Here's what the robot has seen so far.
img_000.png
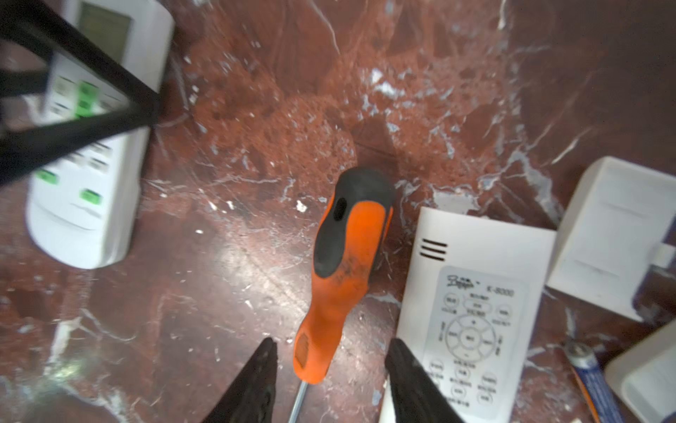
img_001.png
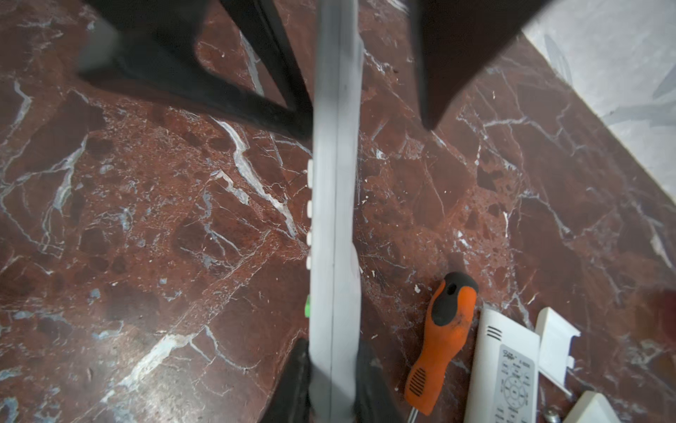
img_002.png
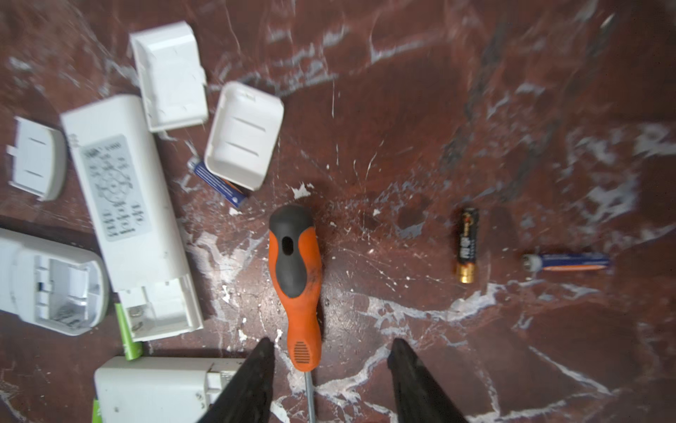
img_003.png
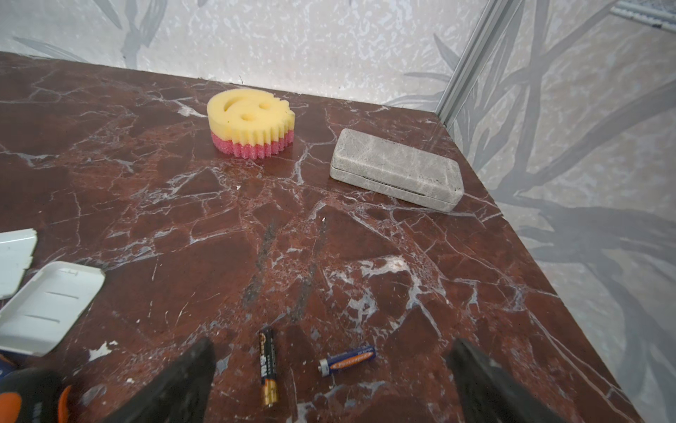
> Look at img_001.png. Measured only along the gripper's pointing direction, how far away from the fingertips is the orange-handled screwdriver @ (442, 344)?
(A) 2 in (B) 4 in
A
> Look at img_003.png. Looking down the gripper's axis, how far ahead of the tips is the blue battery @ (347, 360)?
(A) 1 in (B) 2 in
B
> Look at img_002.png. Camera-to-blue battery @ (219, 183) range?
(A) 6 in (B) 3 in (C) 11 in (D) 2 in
A
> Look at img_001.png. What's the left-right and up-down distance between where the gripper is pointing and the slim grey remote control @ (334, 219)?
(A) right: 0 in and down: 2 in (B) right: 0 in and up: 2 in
B
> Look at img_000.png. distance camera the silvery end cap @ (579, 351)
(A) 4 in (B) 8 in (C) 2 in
A
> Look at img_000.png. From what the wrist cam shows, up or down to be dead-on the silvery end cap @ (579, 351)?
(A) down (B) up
A
